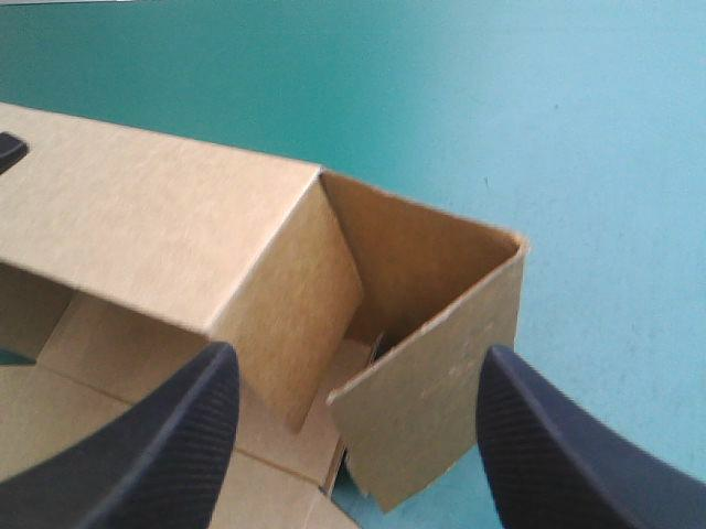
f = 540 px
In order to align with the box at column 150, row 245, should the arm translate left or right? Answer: left
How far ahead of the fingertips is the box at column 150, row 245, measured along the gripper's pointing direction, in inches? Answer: 5.2in
